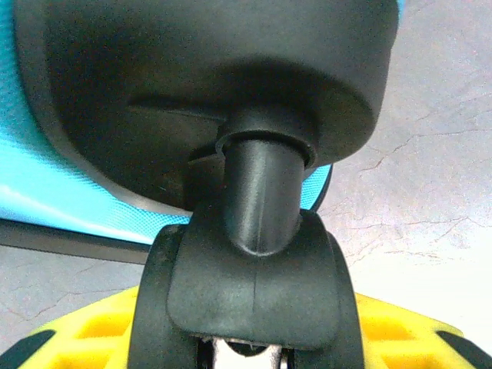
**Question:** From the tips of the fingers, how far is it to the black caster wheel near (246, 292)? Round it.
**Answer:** About 0.04m

